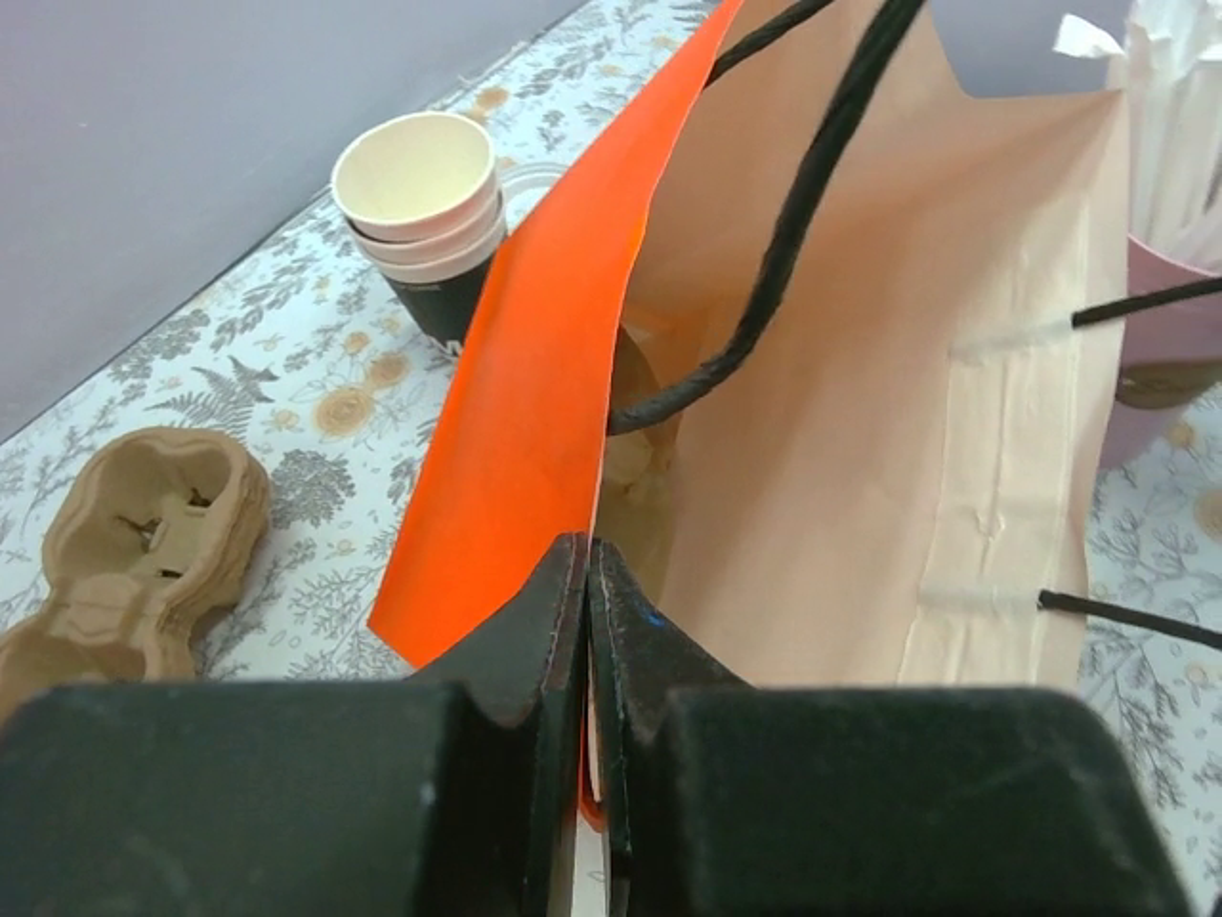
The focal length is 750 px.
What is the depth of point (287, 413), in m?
0.51
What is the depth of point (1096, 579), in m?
0.39
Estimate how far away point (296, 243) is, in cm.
59.1
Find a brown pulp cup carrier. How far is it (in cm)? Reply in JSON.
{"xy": [155, 533], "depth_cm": 44.0}
